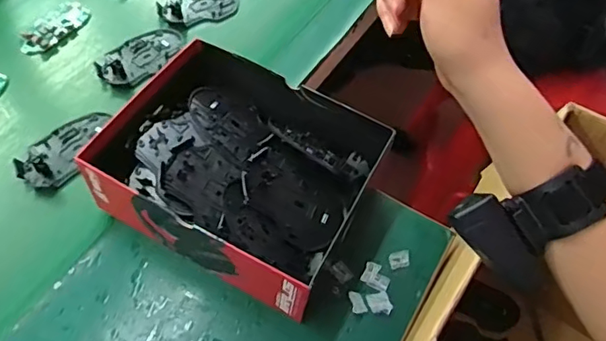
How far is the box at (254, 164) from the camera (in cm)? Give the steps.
Opposite edges: (119, 110), (349, 227)
Real span ~ 26.1 cm
Apparent span = sqrt((349 - 119)**2 + (227 - 110)**2) = 258 px
Focal length ~ 510 px
Depth = focal length * real span / apparent span = 510 * 26.1 / 258 = 51.6 cm
